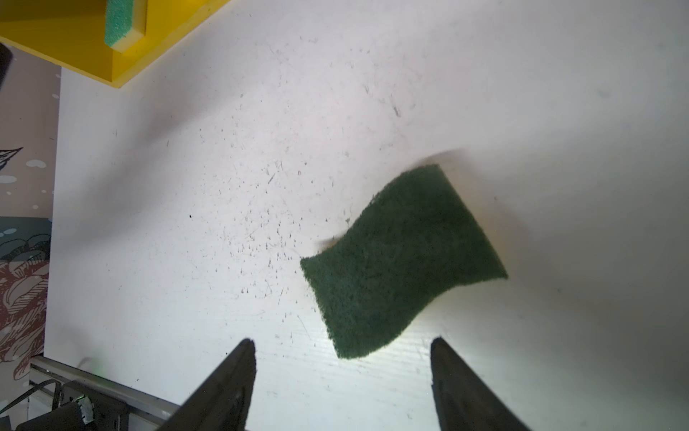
Operator: Along the viewing direction, how far away is the yellow underside located at [403, 261], in mm? Leave out the unit.
Robot: 138
Operator: Quick one: the spot at pixel [339, 314] or the spot at pixel [229, 359], which is farther out from the camera?
Robot: spot at pixel [339, 314]
Operator: How far apart are the spot at pixel [604, 212] and the yellow underside located at [403, 261] in real space, point to point, in mm? Leave out the unit.
Robot: 99
Operator: Please determine whether the spot at pixel [492, 338] is closer to the camera than the spot at pixel [73, 124]. (yes/no)
Robot: Yes
Operator: I'm trying to tell which is farther from the camera, the spot at pixel [90, 248] or the spot at pixel [604, 212].
Robot: spot at pixel [90, 248]
Operator: What's the z-distance of the spot at pixel [123, 265] from the camera, in mm? Leave out the unit.
Robot: 343
Operator: What's the length of the vector from the spot at pixel [73, 124] to the spot at pixel [339, 314], in mm? Leave out the unit.
Robot: 666
